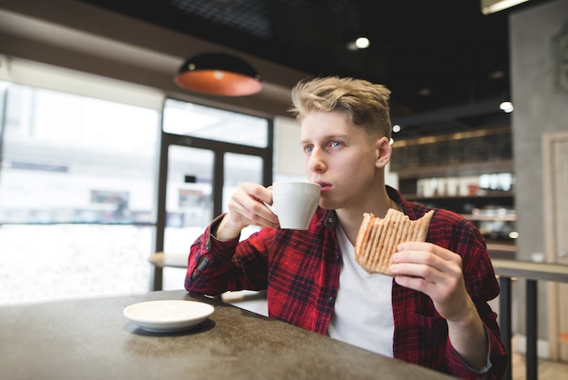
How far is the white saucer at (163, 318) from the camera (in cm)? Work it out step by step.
Endpoints: (123, 312), (213, 312)
Actual size ≈ 19.6 cm
Size in pixels = 213 - 123 = 90 px
Focal length ≈ 390 px
Distance from the camera = focal length × actual size / size in pixels = 390 × 19.6 / 90 = 84.9 cm
